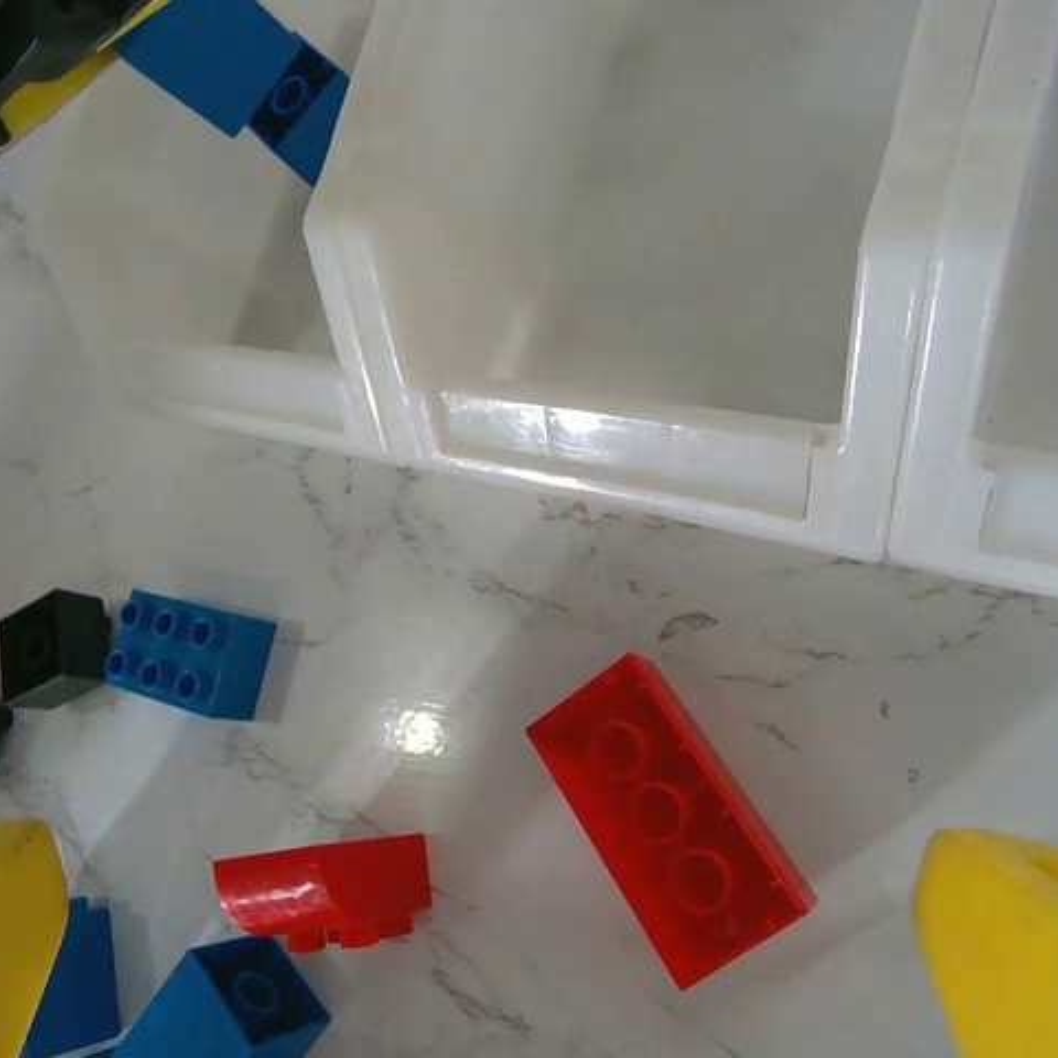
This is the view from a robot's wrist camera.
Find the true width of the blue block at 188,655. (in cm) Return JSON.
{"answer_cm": 3.1}
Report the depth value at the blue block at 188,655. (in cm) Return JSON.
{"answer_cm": 26.4}
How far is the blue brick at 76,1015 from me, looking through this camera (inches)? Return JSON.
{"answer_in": 10.1}
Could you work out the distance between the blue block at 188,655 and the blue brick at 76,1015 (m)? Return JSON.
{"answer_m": 0.111}
